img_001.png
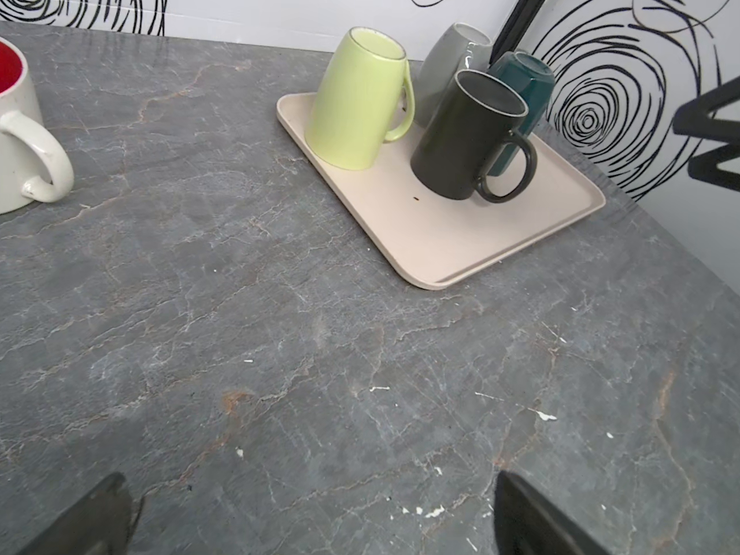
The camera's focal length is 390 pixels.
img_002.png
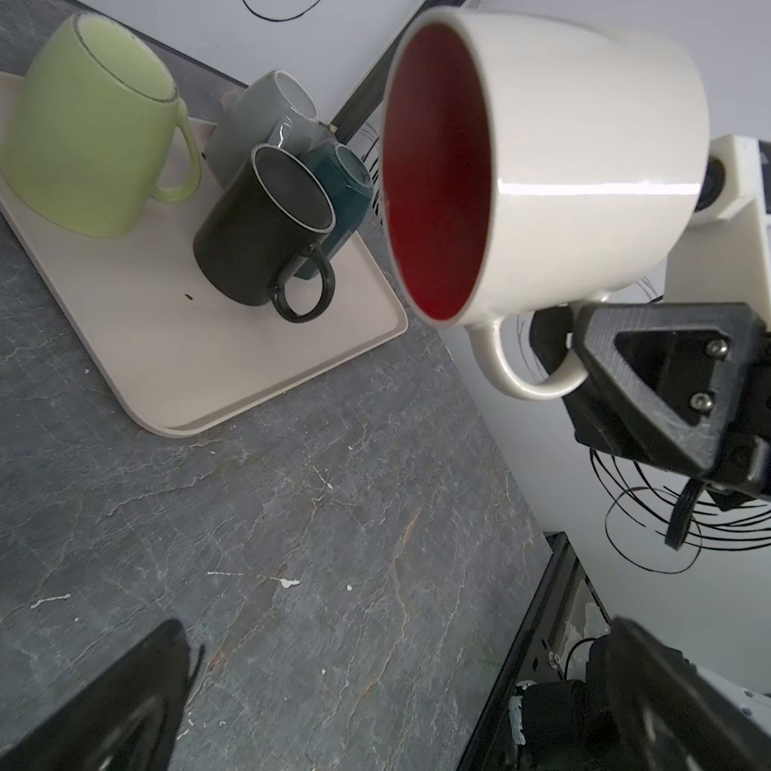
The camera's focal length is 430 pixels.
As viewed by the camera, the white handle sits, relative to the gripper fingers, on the right.
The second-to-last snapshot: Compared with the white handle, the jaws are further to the right in the image.
